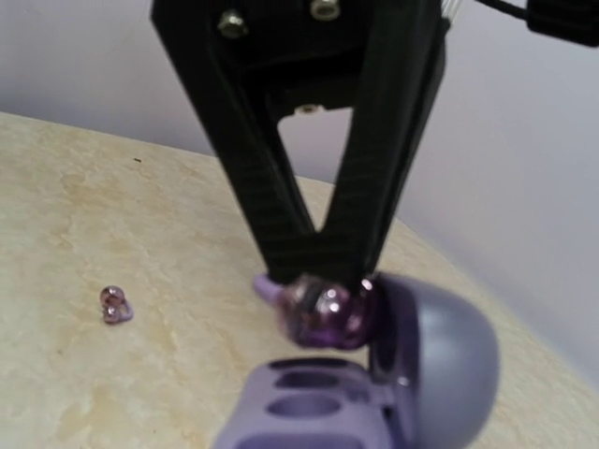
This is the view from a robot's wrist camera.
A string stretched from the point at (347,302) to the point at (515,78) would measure 79 centimetres.
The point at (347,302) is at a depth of 9 centimetres.
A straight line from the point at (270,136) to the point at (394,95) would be 4 centimetres long.
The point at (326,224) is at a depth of 10 centimetres.
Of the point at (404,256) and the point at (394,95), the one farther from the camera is the point at (404,256).
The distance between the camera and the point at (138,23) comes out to 66 centimetres.
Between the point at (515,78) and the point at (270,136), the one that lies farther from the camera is the point at (515,78).
